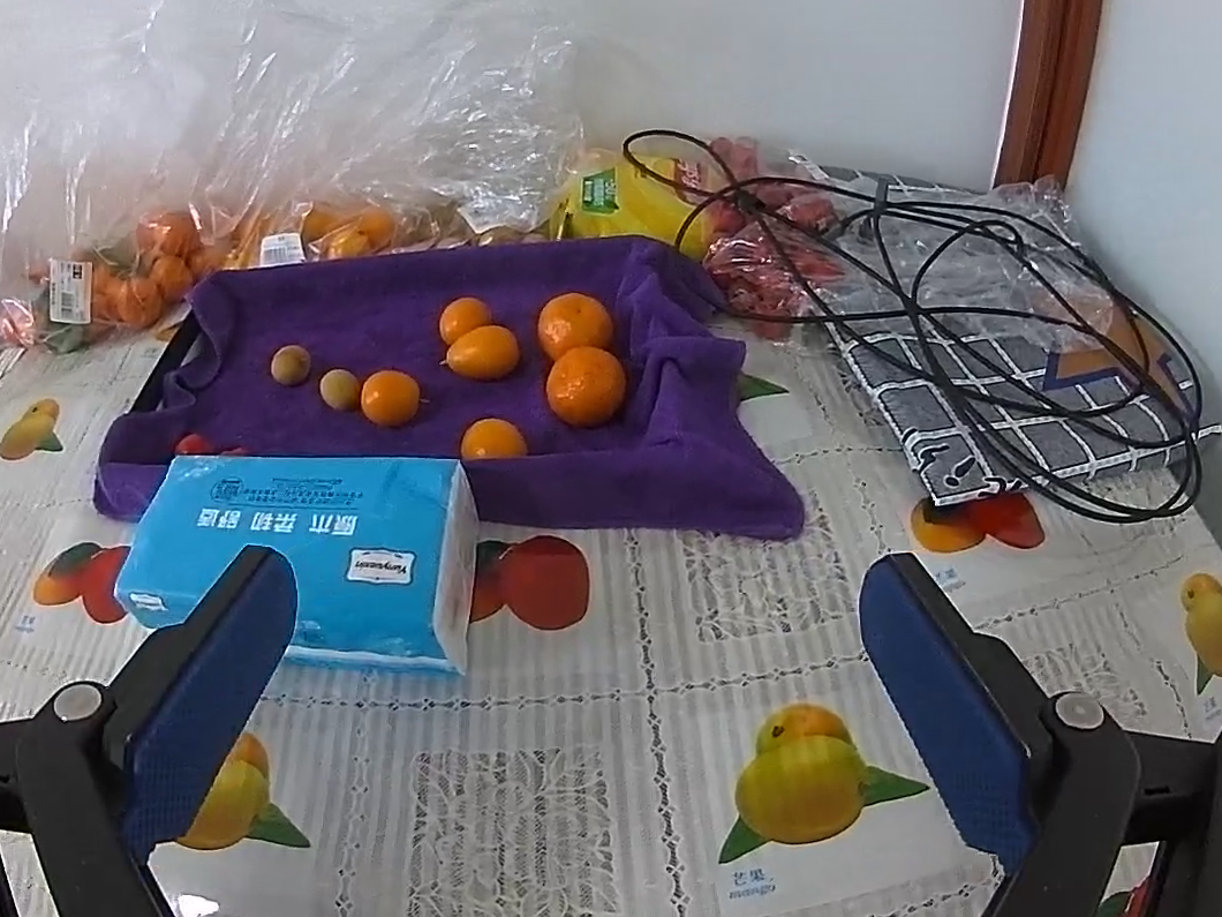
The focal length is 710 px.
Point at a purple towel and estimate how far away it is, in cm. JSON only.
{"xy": [359, 324], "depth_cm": 48.8}
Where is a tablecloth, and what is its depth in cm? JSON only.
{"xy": [680, 726], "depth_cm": 26.3}
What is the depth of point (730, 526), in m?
0.34
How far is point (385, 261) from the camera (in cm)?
49.5
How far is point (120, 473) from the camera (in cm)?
33.8
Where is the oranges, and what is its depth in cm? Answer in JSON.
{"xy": [587, 384], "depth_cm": 37.8}
